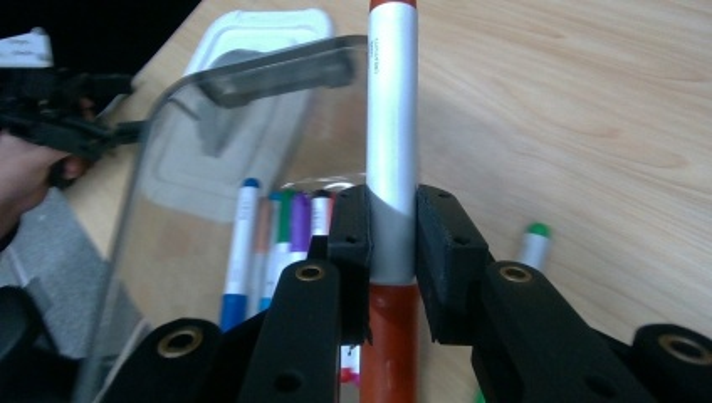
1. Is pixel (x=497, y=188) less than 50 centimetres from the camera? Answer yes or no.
yes
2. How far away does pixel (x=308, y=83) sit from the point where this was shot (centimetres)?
Close to 22.1 centimetres.
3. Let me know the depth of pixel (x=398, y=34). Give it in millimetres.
106 millimetres from the camera.
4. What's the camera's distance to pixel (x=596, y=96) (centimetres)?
About 26.9 centimetres from the camera.
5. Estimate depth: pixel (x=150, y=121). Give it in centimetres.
Its depth is about 22.5 centimetres.
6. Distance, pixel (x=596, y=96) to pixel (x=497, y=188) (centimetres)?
Around 10.1 centimetres.
